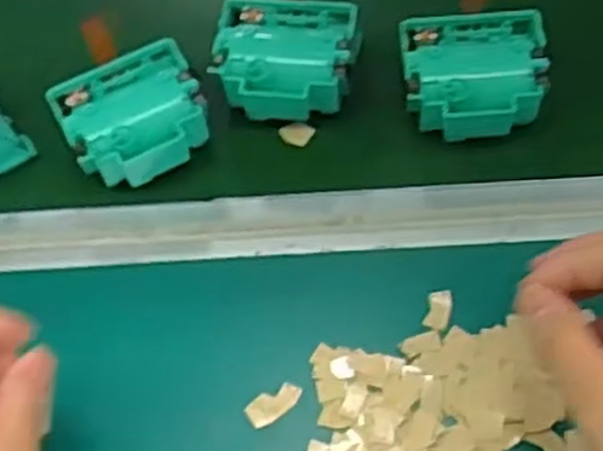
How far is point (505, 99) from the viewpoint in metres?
0.47

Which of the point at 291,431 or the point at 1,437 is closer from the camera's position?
the point at 1,437

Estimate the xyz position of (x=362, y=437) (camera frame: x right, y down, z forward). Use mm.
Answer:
(29, 99, 420)

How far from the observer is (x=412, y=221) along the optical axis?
18.78 inches

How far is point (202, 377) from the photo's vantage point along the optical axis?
448 millimetres

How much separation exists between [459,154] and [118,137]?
0.19 metres

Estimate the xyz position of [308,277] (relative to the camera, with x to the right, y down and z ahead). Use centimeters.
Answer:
(0.4, 2.7, 46.2)

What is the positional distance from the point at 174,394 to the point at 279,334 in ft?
0.20

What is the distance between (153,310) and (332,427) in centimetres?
11.4

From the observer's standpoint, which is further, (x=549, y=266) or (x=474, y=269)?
(x=474, y=269)

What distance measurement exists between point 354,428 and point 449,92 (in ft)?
0.60

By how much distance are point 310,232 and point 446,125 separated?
9.0 cm

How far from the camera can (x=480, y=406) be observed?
421mm

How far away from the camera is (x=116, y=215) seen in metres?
0.49

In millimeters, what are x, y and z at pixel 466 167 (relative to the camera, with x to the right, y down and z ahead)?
(92, -32, 511)

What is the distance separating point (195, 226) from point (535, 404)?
19.7 cm

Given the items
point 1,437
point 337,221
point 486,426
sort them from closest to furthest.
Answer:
point 1,437 → point 486,426 → point 337,221

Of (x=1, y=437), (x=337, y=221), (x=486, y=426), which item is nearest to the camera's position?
(x=1, y=437)

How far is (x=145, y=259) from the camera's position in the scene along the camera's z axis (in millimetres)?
481

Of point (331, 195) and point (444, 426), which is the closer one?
point (444, 426)

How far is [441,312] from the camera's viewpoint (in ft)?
1.48

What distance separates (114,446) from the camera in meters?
0.45

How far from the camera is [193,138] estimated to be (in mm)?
493
